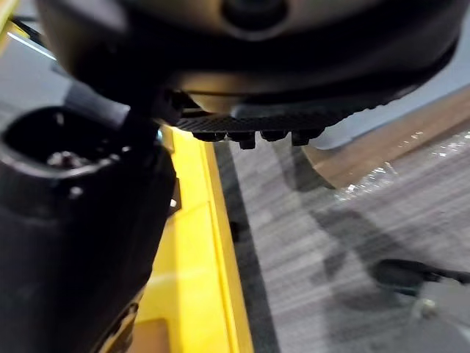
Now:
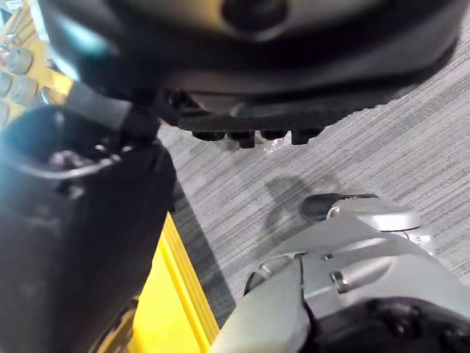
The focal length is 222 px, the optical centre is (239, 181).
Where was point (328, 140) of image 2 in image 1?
[417, 196]
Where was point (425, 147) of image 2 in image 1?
out of view
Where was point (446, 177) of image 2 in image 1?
out of view
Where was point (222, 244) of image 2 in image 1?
[278, 288]
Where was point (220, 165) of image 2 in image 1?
[286, 204]
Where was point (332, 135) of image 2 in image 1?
[422, 192]
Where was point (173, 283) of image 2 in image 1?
[223, 319]
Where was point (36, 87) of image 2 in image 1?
hidden
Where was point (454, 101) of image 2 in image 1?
out of view
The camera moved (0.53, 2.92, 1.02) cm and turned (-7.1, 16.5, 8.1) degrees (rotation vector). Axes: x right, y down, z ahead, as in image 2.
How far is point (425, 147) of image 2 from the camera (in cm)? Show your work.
Match in image 1: out of view, so can't triangulate
Depth by eye ≈ 53.2 cm
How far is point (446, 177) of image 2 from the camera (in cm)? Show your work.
Match in image 1: out of view, so can't triangulate
Depth by eye ≈ 51.2 cm
